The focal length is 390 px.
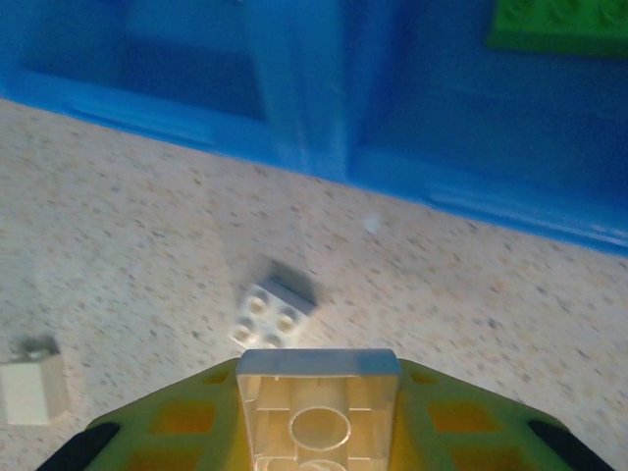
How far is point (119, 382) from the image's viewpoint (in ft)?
0.761

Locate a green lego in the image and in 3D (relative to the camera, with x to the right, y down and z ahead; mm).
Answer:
(553, 25), at (91, -82, 145)

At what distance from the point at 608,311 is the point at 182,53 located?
241 millimetres

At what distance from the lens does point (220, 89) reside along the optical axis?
0.198 metres

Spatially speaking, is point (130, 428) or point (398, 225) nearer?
point (130, 428)

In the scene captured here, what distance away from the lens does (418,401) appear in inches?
2.73

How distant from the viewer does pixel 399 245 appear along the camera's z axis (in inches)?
7.32

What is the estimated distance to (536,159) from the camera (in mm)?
165

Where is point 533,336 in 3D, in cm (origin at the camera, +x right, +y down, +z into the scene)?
(9.9, 4.4, 17.4)

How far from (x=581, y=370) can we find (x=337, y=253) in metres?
0.122

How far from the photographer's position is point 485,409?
0.067 m

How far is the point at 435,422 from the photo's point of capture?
6.7 cm

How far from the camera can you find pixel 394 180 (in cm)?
13.0

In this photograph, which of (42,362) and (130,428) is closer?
(130,428)

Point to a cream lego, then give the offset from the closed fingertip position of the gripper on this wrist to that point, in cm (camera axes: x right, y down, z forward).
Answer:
(319, 417), offset (-0.1, 0.3, -1.3)

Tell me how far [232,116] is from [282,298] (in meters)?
0.086

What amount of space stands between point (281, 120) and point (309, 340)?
4.84 inches

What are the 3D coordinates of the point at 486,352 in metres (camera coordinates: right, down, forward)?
(0.080, 0.053, 0.179)

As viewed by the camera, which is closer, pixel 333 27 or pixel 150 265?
pixel 333 27
